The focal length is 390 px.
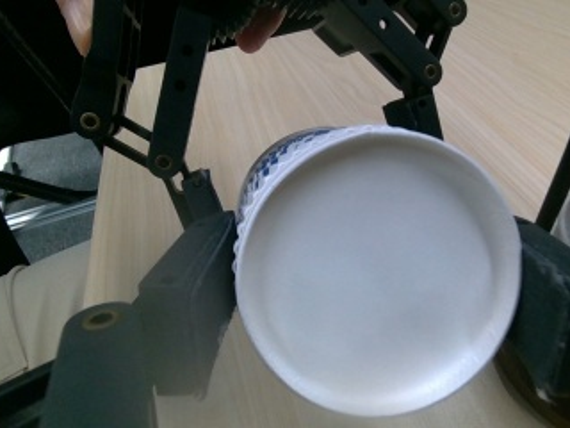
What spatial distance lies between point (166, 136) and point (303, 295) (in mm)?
71

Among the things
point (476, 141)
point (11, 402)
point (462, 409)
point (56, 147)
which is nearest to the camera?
point (11, 402)

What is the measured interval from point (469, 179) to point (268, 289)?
45mm

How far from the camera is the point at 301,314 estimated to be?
7.8 cm

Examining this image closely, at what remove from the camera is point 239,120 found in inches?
14.60

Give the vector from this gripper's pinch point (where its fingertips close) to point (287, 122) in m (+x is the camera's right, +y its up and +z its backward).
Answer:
(-0.016, 0.091, -0.246)

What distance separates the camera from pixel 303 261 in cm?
7.7

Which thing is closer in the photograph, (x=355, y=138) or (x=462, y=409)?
(x=355, y=138)

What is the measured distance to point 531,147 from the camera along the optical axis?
282 mm

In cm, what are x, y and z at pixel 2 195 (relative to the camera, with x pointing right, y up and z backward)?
(-88.6, 5.9, -130.3)

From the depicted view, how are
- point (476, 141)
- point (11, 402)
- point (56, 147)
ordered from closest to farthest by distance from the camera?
point (11, 402) < point (476, 141) < point (56, 147)

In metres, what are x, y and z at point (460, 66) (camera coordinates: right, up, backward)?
(0.180, 0.151, -0.380)

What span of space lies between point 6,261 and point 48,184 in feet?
2.74

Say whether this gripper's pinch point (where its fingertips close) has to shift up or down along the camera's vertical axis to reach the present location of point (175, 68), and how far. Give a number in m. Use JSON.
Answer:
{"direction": "up", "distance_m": 0.048}

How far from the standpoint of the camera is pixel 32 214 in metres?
1.24

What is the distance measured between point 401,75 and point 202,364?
0.372 ft

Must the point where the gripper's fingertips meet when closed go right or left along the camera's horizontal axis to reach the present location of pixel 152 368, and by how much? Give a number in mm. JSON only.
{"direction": "left", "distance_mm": 43}

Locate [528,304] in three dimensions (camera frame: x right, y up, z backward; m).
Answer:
(0.050, -0.019, -0.075)

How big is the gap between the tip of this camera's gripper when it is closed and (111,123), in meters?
0.08

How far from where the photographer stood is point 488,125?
0.31m

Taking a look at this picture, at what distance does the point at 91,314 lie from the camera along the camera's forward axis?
0.07m

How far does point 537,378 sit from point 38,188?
4.401 feet

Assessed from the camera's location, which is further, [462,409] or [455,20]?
[462,409]

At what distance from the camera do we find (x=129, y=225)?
28.7cm

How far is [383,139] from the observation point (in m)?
0.07

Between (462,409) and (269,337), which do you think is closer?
(269,337)

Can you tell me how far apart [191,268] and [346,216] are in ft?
0.10
